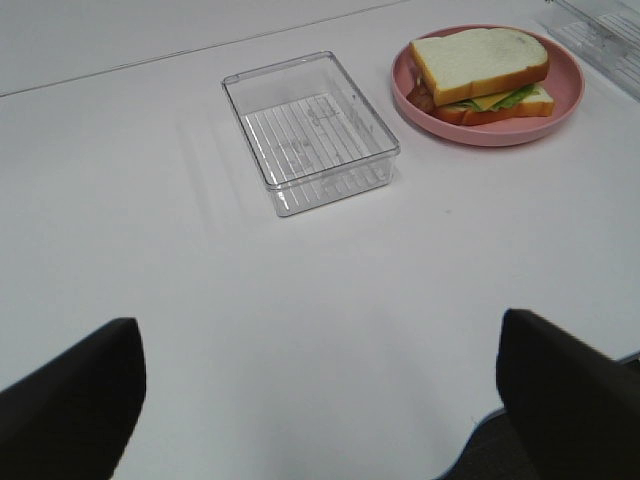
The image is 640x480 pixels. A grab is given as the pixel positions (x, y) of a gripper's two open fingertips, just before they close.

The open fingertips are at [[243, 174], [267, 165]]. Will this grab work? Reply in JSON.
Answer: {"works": true}

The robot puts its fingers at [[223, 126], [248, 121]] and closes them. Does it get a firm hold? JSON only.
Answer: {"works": true}

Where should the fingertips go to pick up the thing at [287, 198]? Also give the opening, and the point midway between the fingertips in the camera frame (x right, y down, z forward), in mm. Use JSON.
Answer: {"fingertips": [[346, 134], [408, 148]], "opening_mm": 66, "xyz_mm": [61, -79, 508]}

